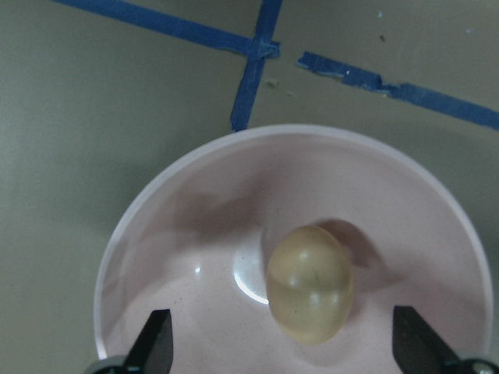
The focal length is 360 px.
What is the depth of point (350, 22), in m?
0.18
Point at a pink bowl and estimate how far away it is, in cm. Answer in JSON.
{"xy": [155, 234], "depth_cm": 16.1}
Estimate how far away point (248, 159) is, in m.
0.17
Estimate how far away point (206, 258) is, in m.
0.19
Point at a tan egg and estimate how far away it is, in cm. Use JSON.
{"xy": [309, 281], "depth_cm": 16.3}
